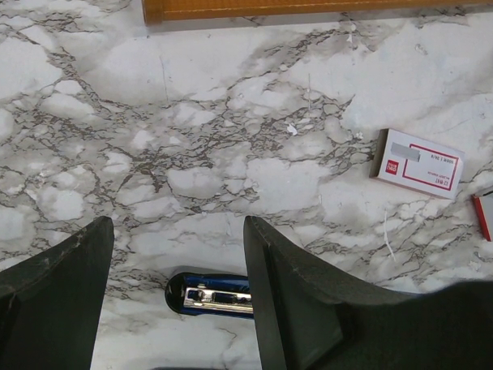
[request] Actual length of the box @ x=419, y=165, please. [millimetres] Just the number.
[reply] 69
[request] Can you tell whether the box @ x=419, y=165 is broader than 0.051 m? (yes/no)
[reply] No
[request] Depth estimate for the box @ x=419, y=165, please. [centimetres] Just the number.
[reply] 26.8
